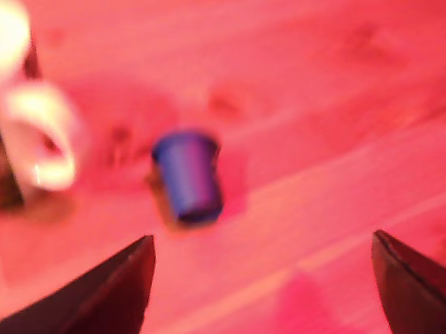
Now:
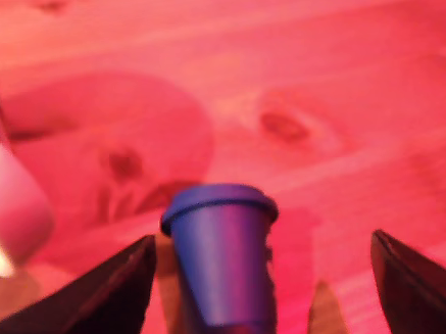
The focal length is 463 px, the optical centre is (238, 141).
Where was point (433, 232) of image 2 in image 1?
[320, 155]
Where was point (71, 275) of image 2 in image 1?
[97, 195]
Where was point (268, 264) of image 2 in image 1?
[214, 170]
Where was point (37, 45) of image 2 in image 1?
[50, 66]
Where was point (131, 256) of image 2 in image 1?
on the gripper
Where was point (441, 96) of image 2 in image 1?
[330, 77]
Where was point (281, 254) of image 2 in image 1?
[226, 174]
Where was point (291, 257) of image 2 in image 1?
[232, 176]
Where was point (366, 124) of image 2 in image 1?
[280, 97]
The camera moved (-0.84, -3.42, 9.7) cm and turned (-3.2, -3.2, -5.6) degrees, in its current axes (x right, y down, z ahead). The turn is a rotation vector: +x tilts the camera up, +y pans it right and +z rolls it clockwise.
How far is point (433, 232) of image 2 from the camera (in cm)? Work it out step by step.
In image 1: (320, 155)
Lens distortion: small
With the camera's turn undone = (320, 155) rotated by (3.2, 3.2, 5.6) degrees = (346, 138)
Parallax in y = 138 - 232 = -94 px
Pixels from centre = 138 - 141 = -3 px
Depth = (focal length * move down - pixels from centre * move ahead) / parallax = (463 * (-3.42) - (-3) * 9.7) / (-94) = (-1583.46 - (-29.1)) / (-94) = -1554.36 / (-94) = 16.5 cm
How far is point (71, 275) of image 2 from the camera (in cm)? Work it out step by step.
In image 1: (97, 195)
Lens distortion: small
With the camera's turn undone = (97, 195) rotated by (3.2, 3.2, 5.6) degrees = (122, 156)
Parallax in y = 156 - 275 = -119 px
Pixels from centre = 156 - 141 = 15 px
Depth = (focal length * move down - pixels from centre * move ahead) / parallax = (463 * (-3.42) - 15 * 9.7) / (-119) = (-1583.46 - 145.5) / (-119) = -1728.96 / (-119) = 14.5 cm
